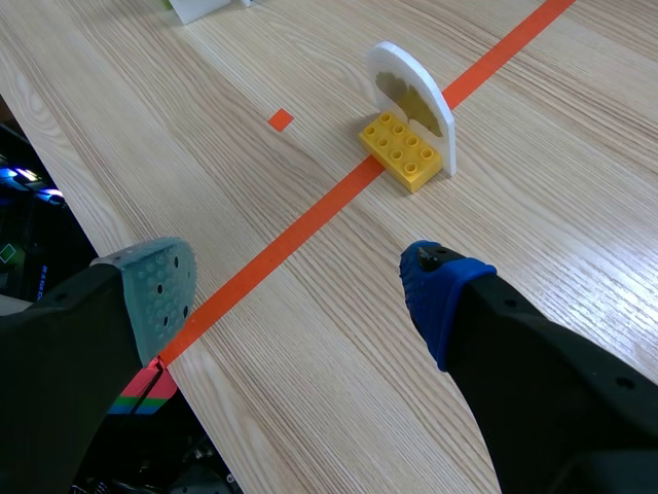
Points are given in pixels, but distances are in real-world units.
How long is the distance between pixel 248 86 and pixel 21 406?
38.4cm

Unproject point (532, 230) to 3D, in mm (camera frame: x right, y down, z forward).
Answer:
(144, -11, 293)

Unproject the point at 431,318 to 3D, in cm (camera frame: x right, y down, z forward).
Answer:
(2.8, 2.1, 11.8)

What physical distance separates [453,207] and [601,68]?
17.3cm

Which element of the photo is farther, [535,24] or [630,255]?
[535,24]

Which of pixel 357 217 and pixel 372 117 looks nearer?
pixel 357 217

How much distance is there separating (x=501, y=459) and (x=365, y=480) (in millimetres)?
196

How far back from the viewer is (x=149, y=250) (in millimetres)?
111

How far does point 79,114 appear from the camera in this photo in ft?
1.458

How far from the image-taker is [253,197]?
1.165ft

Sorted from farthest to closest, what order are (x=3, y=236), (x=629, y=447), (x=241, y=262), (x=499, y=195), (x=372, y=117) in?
1. (x=3, y=236)
2. (x=372, y=117)
3. (x=241, y=262)
4. (x=499, y=195)
5. (x=629, y=447)

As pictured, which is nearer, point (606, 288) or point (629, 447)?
point (629, 447)

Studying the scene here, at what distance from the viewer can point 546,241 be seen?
11.32 inches

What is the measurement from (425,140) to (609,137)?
142mm

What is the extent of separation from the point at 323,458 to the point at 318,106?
29.3 centimetres

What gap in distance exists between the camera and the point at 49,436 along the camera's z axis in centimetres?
7.6

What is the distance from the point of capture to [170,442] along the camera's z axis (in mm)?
410

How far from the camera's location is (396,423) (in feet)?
0.877

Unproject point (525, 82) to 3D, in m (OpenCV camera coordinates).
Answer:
(0.161, -0.137, 0.337)

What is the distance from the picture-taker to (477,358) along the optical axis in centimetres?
10.2

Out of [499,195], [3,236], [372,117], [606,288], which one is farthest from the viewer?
[3,236]

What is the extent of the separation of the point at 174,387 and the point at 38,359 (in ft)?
0.960

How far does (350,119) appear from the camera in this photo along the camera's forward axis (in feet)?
1.187
